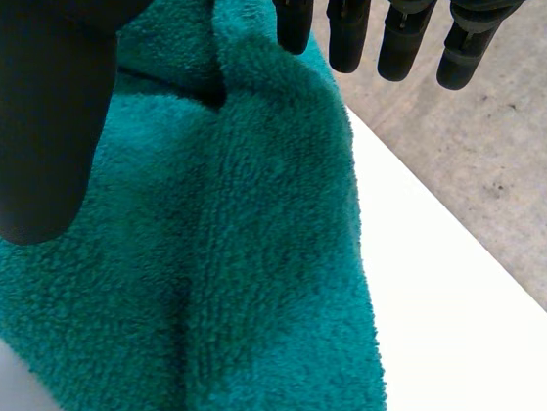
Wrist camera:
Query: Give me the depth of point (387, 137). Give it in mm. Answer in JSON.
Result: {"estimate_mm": 661}
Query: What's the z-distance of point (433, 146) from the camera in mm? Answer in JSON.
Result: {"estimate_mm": 618}
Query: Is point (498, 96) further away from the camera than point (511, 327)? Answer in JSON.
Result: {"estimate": true}
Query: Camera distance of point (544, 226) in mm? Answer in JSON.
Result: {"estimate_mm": 540}
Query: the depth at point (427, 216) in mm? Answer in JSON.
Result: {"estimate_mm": 497}
